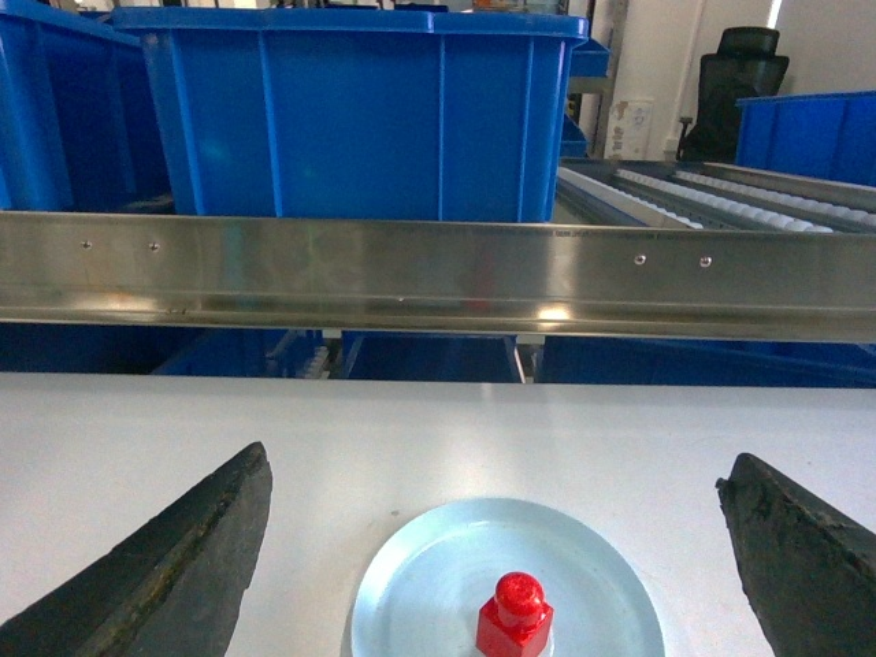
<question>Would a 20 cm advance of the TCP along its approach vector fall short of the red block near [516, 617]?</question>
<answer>no</answer>
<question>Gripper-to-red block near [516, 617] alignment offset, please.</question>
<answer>right by 2.6 cm, down by 20.5 cm</answer>
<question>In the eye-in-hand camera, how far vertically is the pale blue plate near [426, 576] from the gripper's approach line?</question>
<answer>down by 25.1 cm</answer>
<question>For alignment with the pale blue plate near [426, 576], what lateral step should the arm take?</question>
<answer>left by 2.7 cm</answer>
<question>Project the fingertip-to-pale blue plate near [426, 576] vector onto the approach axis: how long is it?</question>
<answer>approx. 16.1 cm</answer>
